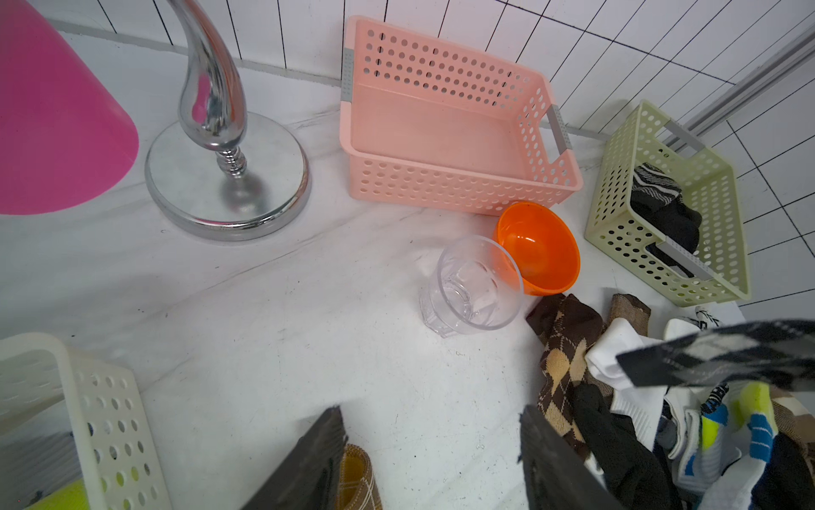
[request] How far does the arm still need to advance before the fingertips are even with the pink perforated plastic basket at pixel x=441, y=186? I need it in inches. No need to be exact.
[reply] 10
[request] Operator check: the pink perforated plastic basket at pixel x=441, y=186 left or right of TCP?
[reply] right
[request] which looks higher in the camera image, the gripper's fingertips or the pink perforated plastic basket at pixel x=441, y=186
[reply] the pink perforated plastic basket at pixel x=441, y=186
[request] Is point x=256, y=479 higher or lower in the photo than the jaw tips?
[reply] lower
